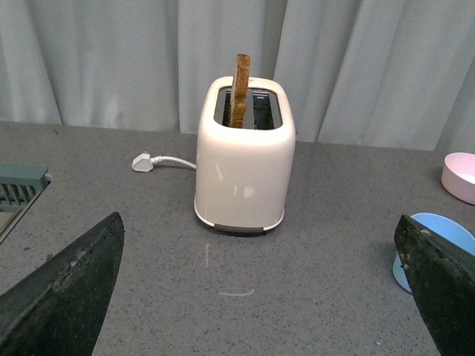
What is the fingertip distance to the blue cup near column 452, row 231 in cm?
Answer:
~40.7 centimetres.
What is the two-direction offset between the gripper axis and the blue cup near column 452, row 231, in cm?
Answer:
27.1 centimetres to the right / 20.5 centimetres down.
